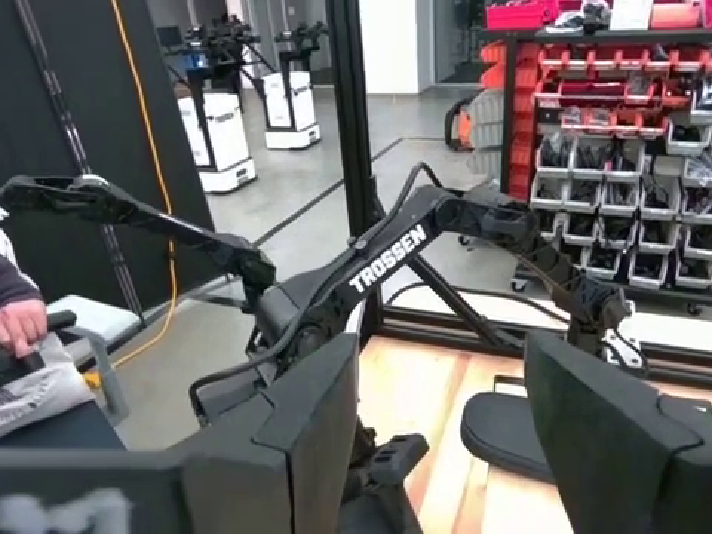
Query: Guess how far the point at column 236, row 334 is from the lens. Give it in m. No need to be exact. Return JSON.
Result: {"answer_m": 2.4}
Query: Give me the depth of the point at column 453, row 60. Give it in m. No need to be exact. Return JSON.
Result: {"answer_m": 5.7}
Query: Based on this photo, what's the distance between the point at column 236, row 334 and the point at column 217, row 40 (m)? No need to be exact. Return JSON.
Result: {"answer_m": 2.7}
